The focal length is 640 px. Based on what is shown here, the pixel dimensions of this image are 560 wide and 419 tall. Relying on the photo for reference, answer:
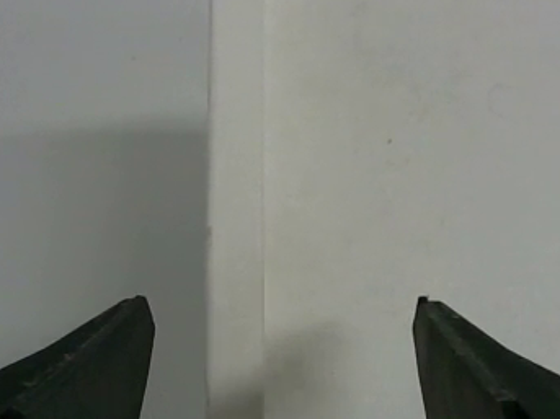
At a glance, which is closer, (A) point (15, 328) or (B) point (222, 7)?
(B) point (222, 7)

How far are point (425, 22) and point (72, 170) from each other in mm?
298

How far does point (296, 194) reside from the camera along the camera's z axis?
0.639 feet

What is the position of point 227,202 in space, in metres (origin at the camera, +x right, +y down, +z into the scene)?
(-0.013, -0.002, 0.162)

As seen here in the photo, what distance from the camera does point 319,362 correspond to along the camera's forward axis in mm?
186

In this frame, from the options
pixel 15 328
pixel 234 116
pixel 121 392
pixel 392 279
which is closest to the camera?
pixel 121 392

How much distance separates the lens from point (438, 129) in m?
0.210

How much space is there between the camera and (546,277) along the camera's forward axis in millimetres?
204

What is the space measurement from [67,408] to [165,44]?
40.2cm

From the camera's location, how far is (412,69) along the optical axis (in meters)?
0.213

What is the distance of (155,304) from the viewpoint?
427 mm

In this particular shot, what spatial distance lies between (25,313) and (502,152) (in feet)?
1.081

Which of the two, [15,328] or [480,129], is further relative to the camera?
[15,328]

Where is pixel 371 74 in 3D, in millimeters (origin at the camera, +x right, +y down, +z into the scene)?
(30, -44, 209)

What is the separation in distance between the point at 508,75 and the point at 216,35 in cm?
10.6

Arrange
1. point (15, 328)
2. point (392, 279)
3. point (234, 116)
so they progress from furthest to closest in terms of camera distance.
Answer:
point (15, 328) → point (392, 279) → point (234, 116)

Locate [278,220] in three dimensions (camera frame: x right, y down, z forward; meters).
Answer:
(0.000, 0.004, 0.191)

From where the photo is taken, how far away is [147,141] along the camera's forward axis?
45.2cm

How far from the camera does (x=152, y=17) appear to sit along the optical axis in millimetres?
473

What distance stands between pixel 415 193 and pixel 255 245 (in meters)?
0.066

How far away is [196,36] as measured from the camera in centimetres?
47.2

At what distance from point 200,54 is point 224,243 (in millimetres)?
335
